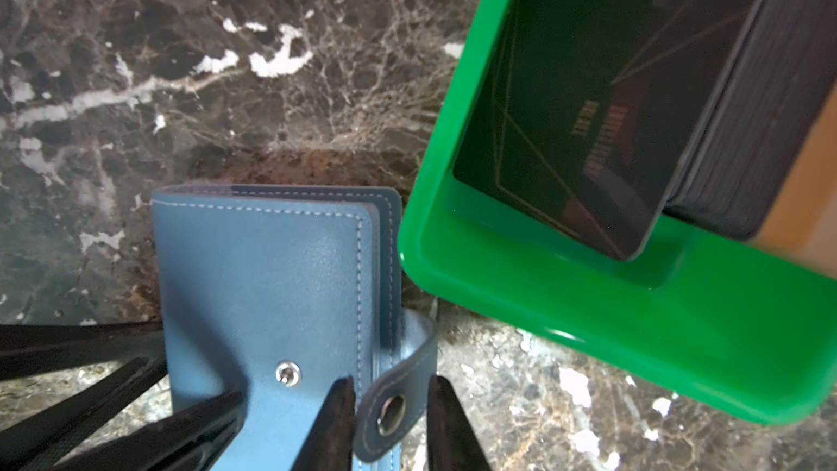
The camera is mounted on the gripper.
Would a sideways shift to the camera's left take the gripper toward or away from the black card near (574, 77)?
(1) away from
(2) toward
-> 1
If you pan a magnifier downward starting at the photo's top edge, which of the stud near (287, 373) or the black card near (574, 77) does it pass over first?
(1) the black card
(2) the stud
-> 1
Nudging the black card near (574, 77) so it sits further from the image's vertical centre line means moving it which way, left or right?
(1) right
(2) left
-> 1
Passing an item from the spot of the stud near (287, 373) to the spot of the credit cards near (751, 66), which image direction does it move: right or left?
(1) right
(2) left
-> 1
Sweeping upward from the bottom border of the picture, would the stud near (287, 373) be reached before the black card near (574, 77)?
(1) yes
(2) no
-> 1
